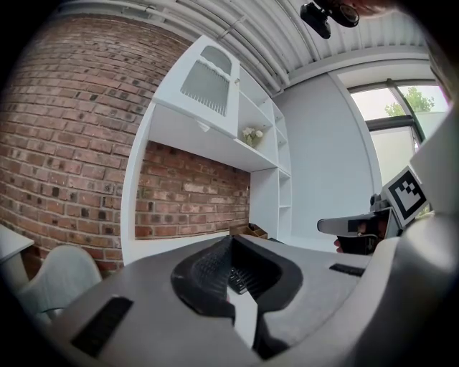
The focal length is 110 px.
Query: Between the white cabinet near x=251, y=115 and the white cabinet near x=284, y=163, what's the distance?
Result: 51.3 centimeters
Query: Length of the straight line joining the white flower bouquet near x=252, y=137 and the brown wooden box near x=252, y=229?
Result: 63.3 centimeters
